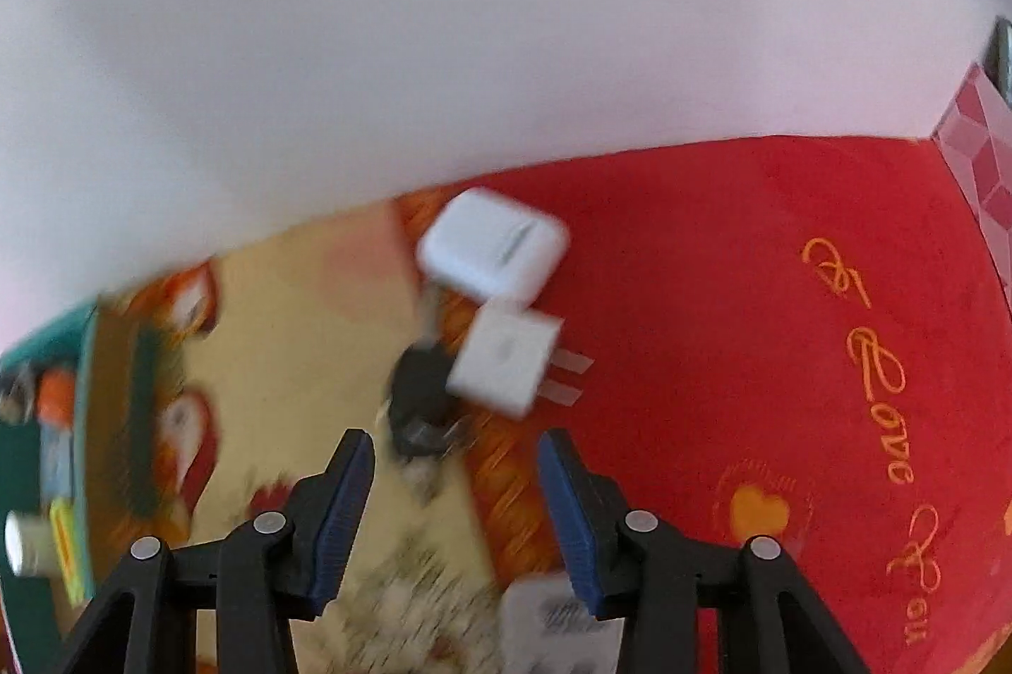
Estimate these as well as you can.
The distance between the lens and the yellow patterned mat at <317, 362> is 18.8 centimetres.
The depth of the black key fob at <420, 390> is 16.3 centimetres.
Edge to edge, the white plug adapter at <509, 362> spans 3.1 centimetres.
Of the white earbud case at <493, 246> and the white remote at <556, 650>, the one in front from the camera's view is the white remote.
